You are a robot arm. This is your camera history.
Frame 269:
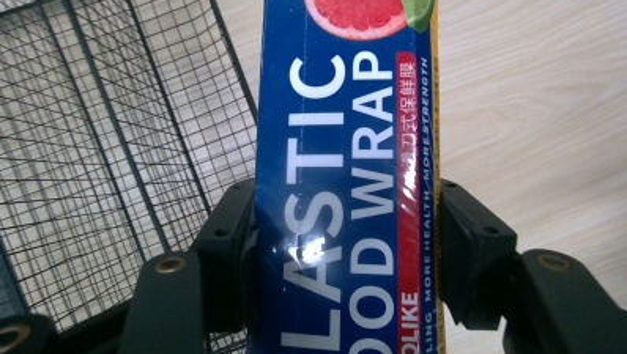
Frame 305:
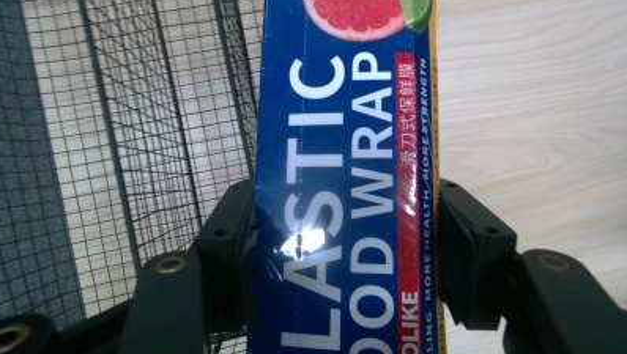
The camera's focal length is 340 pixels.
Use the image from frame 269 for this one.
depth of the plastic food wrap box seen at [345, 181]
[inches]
3.3
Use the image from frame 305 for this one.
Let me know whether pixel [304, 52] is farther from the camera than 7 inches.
No
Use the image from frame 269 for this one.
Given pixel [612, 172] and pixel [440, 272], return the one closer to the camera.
pixel [440, 272]
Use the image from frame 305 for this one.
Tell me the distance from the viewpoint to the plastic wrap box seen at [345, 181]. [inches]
3.4
